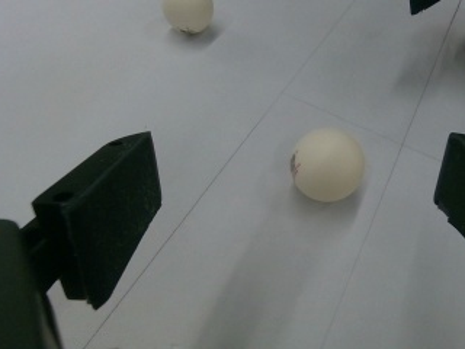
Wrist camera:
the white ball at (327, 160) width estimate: 3.8 cm
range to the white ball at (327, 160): 15.7 cm
